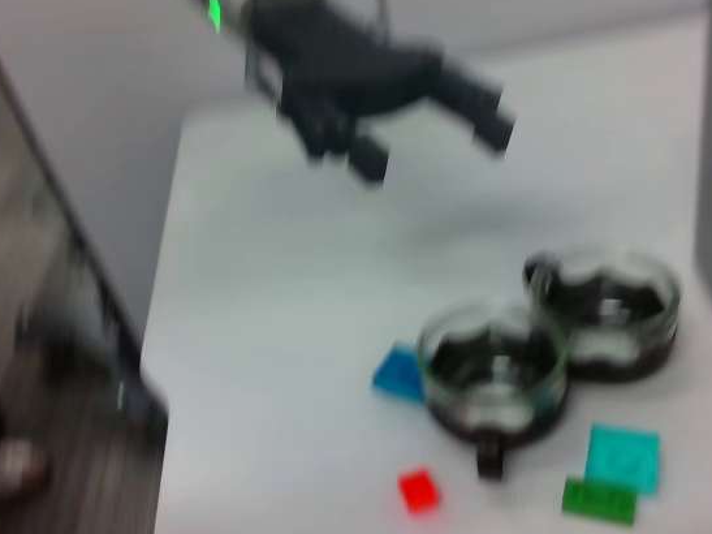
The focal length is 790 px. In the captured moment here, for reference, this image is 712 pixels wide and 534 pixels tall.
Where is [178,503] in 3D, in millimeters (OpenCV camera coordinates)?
(-90, 121, 404)

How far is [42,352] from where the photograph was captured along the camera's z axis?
1.656m

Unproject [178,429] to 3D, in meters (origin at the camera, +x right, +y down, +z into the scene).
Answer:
(-0.100, 0.091, 0.444)

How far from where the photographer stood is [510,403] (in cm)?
38.1

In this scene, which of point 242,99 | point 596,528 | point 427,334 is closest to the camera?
point 596,528

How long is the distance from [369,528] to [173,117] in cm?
58.2

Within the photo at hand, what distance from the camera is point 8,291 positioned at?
6.080ft

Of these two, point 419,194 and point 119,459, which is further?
point 119,459

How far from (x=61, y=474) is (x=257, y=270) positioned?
1005 millimetres

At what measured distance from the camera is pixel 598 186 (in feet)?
1.890

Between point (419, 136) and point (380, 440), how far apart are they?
0.335m

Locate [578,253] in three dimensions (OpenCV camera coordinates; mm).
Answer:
(124, -8, 443)

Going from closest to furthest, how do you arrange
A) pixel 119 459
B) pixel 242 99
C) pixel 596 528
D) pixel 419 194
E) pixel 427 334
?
1. pixel 596 528
2. pixel 427 334
3. pixel 419 194
4. pixel 242 99
5. pixel 119 459

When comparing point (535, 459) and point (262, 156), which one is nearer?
point (535, 459)

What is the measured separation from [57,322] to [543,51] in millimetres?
1311

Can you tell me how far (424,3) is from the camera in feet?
2.677

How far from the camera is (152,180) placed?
2.982 feet

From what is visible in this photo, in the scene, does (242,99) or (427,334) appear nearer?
(427,334)

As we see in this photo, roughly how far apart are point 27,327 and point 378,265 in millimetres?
1399

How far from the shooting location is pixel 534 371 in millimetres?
416

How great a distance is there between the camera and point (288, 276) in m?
0.547

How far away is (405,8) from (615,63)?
0.221 m

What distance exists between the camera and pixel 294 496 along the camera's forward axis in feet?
1.303
